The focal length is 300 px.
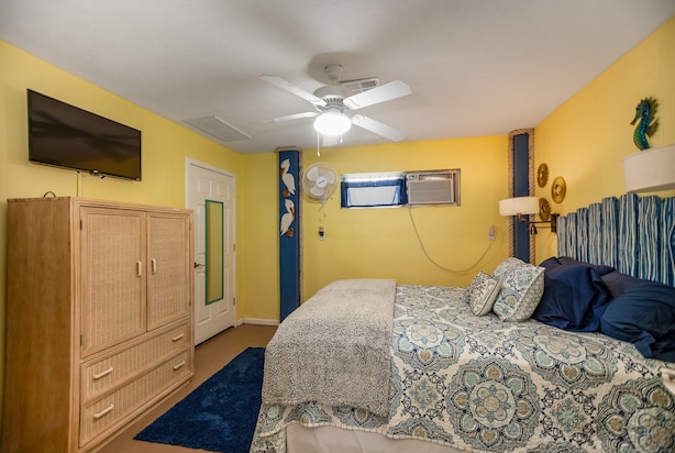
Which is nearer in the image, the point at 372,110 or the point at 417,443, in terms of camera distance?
the point at 417,443

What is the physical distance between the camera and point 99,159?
7.19 ft

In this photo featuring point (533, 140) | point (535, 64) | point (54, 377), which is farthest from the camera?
point (533, 140)

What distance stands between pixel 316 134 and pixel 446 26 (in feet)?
6.39

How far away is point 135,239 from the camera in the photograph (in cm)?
203

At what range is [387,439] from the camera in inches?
57.4

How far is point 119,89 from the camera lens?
2.29 meters

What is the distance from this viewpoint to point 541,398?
52.2 inches

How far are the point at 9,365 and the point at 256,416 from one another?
4.75 ft

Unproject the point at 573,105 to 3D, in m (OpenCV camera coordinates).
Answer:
(1.95, -1.00, 2.44)

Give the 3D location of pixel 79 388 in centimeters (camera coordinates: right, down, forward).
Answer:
(-143, 90, 164)

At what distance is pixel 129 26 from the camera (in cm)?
158

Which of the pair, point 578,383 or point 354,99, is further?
point 354,99

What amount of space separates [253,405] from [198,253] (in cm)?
181

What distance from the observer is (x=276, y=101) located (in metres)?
2.50

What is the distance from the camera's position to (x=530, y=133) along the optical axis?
3205 millimetres

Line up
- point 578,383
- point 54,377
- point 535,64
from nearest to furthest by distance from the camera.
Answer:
point 578,383 → point 54,377 → point 535,64

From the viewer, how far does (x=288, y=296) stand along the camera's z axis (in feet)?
12.6

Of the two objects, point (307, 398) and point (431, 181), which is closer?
point (307, 398)

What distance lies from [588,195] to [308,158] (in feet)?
9.59

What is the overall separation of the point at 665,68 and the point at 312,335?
93.8 inches

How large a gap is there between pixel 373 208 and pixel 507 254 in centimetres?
165

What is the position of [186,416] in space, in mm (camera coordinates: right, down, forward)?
(-1033, 1296, 2015)
